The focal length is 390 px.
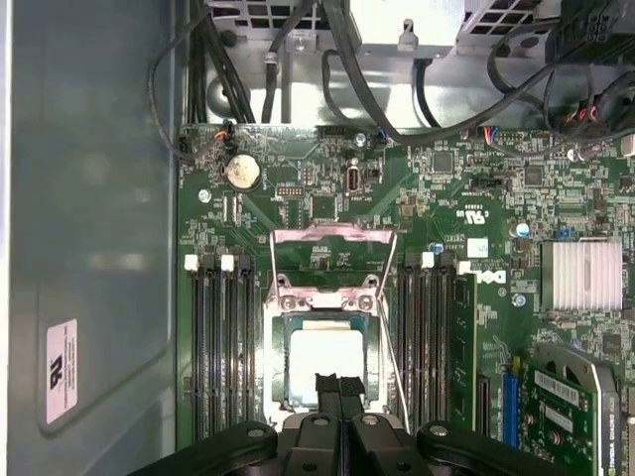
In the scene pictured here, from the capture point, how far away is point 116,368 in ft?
0.550

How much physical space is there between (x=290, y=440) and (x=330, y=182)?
16.2 centimetres

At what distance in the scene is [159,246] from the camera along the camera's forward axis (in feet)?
0.712

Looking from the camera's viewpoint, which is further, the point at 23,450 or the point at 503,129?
the point at 503,129

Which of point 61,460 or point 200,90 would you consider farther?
point 200,90

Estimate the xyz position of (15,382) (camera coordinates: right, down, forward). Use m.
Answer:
(-0.084, 0.039, 0.107)

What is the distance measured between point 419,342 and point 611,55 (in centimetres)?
18.3

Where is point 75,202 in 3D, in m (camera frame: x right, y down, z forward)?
(-0.084, -0.014, 0.135)

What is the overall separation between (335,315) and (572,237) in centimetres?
15.9

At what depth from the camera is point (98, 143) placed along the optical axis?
150 millimetres

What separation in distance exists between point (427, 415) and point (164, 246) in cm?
18.9

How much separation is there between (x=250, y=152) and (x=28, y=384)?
167 millimetres

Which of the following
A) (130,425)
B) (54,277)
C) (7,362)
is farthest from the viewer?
(130,425)

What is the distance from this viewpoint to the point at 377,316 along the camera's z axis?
0.793 ft

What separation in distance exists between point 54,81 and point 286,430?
129 millimetres

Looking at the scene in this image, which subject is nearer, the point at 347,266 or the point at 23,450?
the point at 23,450

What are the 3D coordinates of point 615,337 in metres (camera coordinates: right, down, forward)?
(0.191, 0.061, 0.248)

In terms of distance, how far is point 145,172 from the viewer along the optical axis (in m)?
0.197

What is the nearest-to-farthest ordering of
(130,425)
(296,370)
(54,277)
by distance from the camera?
1. (54,277)
2. (130,425)
3. (296,370)

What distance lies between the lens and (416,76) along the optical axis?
0.257 metres

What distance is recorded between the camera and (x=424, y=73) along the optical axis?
25.2 centimetres

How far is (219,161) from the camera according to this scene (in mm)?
240

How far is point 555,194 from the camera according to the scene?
0.248 metres
